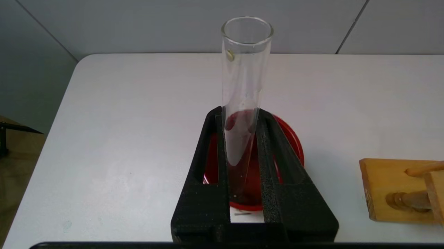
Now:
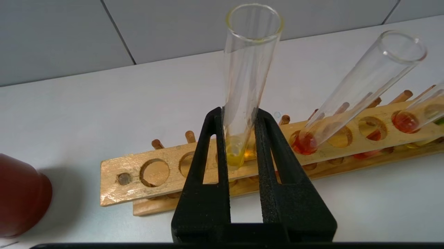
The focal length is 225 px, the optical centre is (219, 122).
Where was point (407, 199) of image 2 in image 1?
out of view
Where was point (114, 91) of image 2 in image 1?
[316, 79]
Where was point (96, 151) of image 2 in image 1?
[309, 140]
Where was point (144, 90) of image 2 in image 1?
[350, 85]
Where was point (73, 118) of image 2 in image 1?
[277, 100]
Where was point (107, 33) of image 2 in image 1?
[344, 18]
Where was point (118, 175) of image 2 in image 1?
out of view
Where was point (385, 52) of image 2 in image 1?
moved
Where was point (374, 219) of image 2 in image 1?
out of view
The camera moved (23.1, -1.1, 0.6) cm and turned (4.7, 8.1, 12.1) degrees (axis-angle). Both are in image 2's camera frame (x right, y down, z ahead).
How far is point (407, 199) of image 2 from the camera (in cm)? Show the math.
Match in image 1: out of view, so can't triangulate
Depth by eye ≈ 23.8 cm
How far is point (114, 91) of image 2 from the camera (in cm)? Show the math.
Match in image 1: (316, 79)
Lens distortion: small
Corrected for the turn = (316, 79) rotated by (-4.7, -8.1, -12.1) degrees = (271, 84)
Disparity in x = 271 − 114 = 157 px
Pixels from centre = 271 − 219 = 52 px
Depth = (focal length × move right − pixels from centre × move ahead) / disparity = (225 × 23.1 − 52 × 0.6) / 157 = (5197.5 − 31.2) / 157 = 5166.3 / 157 = 32.9 cm
